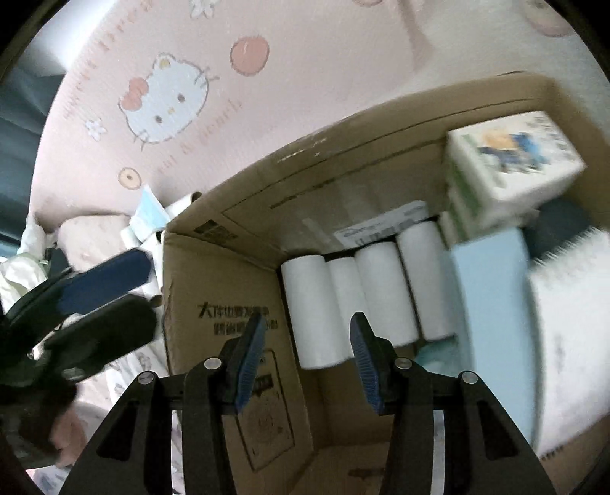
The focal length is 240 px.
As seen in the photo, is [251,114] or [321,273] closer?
[321,273]

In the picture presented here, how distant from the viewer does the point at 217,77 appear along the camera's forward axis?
28.6 cm

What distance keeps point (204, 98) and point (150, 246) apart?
11.88 inches

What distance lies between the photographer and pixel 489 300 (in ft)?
0.315

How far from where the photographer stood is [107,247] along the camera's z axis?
1.478 feet

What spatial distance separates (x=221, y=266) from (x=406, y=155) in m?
0.166

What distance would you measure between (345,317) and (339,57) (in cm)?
34.7

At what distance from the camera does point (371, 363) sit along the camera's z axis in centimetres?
7.5

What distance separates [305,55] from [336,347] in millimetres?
386

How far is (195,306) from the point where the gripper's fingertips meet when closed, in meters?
0.083

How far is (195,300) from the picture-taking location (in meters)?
0.155

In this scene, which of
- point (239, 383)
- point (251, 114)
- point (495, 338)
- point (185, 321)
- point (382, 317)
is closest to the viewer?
point (239, 383)

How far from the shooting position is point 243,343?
0.083 meters

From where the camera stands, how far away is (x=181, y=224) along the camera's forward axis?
6.27 inches

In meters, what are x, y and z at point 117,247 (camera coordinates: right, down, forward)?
(-0.479, -0.016, 0.459)

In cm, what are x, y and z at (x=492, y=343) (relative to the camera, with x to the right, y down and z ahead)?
(10.0, 4.8, 8.9)

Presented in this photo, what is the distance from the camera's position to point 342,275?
0.229 m

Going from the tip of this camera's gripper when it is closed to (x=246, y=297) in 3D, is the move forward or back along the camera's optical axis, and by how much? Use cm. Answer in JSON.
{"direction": "forward", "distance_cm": 7.2}

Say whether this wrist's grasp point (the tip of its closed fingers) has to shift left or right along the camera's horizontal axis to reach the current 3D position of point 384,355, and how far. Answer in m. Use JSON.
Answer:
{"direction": "right", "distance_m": 0.028}

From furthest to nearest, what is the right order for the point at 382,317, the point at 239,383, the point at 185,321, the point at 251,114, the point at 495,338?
the point at 251,114 > the point at 382,317 > the point at 185,321 > the point at 495,338 > the point at 239,383

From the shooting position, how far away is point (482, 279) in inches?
3.94

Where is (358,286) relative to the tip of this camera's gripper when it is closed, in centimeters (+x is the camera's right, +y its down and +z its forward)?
(5.1, -0.4, 9.5)

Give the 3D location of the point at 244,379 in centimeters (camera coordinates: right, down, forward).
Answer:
(-2.0, 4.1, 6.8)

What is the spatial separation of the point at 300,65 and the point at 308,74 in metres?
0.020

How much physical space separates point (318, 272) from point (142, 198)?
15.67 inches

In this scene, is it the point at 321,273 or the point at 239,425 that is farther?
the point at 321,273

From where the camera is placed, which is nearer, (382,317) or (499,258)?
(499,258)
